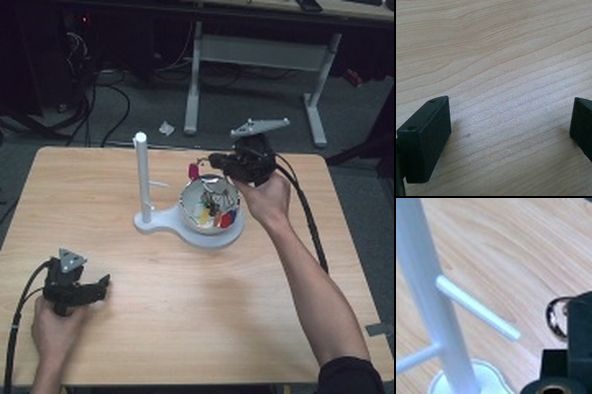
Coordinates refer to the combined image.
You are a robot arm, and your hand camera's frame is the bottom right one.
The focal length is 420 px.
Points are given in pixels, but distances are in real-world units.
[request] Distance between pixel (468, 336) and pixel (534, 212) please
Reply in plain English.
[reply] 18.0 cm or so.
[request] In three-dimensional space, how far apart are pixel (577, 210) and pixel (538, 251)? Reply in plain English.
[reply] Close to 7.8 cm.
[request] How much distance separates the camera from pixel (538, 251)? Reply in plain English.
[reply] Maybe 44.2 cm.
